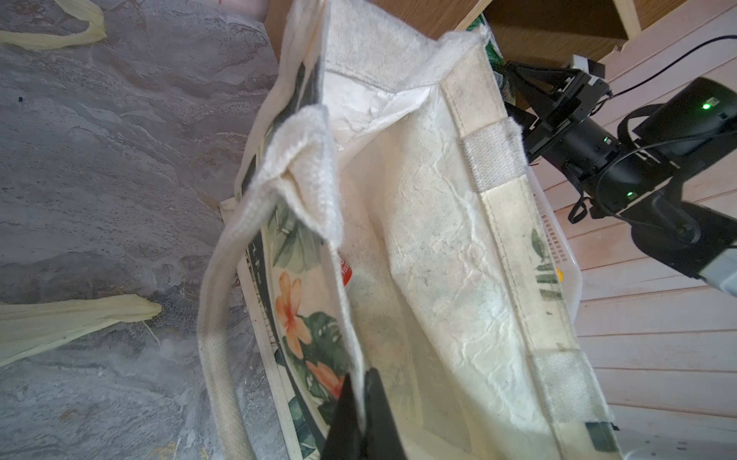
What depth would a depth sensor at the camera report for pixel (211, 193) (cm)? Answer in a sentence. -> It's roughly 29.3 cm from the lens.
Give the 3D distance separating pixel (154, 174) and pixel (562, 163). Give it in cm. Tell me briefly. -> Roughly 45.6 cm in a straight line.
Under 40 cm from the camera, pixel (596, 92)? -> yep
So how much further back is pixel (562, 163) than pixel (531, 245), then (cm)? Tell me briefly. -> Approximately 11.9 cm.
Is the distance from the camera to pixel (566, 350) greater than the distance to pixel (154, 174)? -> nope
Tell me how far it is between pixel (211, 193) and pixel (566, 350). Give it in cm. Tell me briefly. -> Around 35.4 cm, point to point.
